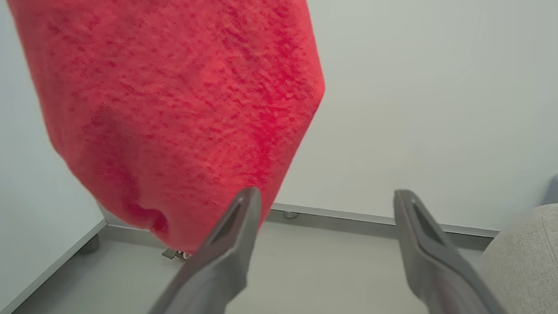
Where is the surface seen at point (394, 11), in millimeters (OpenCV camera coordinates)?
(182, -230, 519)

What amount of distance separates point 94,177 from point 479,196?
0.68 metres

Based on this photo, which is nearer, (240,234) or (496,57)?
(240,234)

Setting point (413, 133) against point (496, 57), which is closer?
point (496, 57)

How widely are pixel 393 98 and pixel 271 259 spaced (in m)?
0.43

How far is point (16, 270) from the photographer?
1.962ft

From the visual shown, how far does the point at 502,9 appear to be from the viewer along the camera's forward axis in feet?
1.54

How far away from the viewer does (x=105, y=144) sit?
12.4cm

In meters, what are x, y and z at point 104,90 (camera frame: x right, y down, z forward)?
(-0.058, -0.022, 0.118)

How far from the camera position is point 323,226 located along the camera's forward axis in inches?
32.14

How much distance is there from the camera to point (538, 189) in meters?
0.57

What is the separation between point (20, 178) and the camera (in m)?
0.59

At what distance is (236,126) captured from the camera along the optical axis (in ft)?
0.46

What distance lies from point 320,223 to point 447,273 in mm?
772

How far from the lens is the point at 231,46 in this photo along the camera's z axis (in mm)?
131

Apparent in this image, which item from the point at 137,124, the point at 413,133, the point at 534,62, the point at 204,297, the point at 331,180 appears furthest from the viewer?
the point at 331,180

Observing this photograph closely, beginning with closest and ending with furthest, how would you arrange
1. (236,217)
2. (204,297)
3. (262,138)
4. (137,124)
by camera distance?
1. (204,297)
2. (236,217)
3. (137,124)
4. (262,138)

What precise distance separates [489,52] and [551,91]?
0.12 metres

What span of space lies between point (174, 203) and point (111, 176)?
0.03m

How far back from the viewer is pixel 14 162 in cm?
58.3

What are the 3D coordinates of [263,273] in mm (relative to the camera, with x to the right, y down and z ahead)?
(-31, 247, 702)

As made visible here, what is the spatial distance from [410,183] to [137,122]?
0.62 metres

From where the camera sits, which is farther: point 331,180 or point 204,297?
point 331,180
